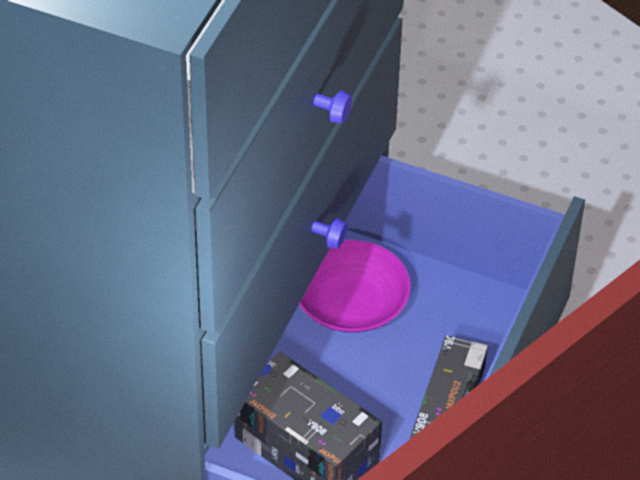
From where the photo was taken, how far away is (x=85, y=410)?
6.369ft

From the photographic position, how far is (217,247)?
1.732m

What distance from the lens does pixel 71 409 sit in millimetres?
1950

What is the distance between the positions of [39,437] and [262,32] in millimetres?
525

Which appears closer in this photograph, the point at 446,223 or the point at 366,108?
the point at 366,108

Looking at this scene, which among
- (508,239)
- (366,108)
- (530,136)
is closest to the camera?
(366,108)

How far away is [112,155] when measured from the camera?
165.7cm

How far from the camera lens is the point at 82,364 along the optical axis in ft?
6.195

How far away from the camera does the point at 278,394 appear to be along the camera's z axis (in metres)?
2.080

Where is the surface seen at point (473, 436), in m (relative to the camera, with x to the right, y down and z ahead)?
(0.106, 0.135, 1.515)

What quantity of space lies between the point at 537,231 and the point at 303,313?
25.1 cm

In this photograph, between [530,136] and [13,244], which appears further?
[530,136]

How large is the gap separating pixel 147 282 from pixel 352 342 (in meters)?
0.487

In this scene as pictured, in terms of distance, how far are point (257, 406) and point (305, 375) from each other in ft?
0.190

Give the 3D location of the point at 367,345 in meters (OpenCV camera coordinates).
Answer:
(0.048, 0.106, 2.209)

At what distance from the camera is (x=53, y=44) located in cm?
159.0

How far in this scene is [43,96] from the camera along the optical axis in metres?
1.639

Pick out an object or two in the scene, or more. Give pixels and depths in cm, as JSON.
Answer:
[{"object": "bowl", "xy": [357, 288], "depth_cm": 225.1}]
